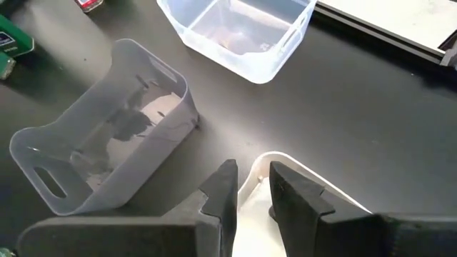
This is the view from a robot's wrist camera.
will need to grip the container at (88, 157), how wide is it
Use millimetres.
The estimated width of the container at (88, 157) is 142 millimetres.
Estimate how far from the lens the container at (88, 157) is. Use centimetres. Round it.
The range from the camera to the container at (88, 157) is 35 centimetres.
